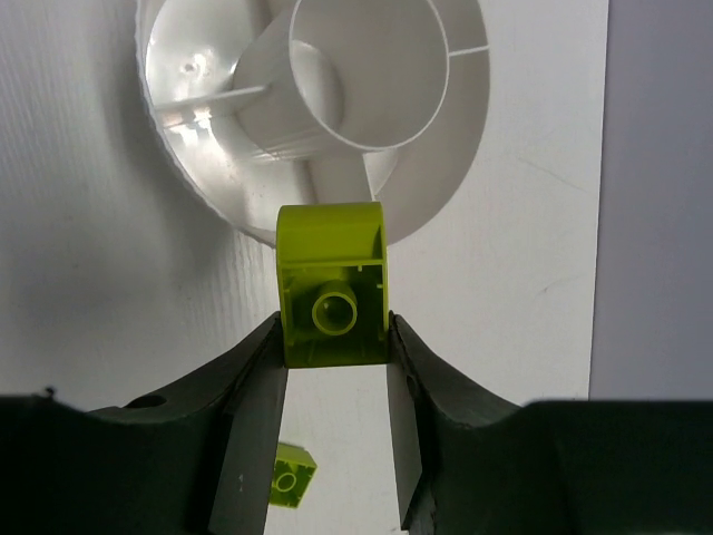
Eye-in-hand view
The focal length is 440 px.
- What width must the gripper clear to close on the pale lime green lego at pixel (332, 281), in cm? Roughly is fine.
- 3cm.
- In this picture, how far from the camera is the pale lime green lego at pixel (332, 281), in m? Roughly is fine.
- 0.13m.
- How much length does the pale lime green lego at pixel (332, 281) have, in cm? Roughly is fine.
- 5cm.
